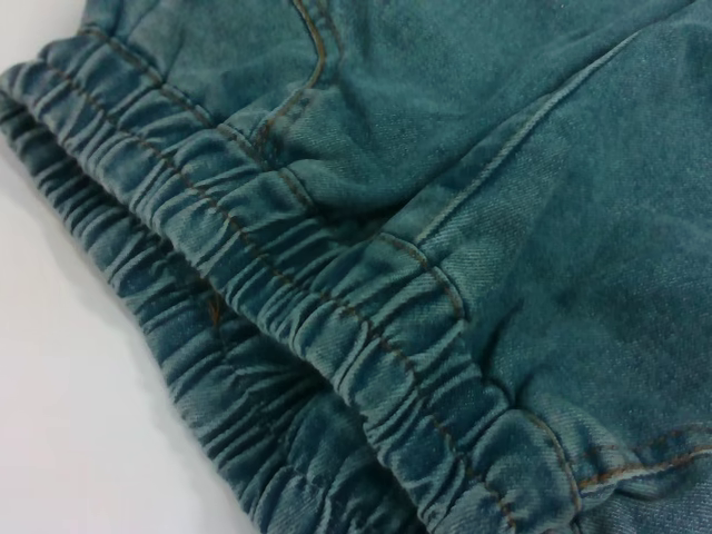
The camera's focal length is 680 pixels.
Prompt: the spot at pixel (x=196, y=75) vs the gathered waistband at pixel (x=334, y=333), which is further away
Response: the spot at pixel (x=196, y=75)

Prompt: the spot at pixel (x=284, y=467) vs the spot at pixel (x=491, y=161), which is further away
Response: the spot at pixel (x=491, y=161)

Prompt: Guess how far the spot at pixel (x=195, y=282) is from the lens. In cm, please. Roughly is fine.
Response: 20 centimeters

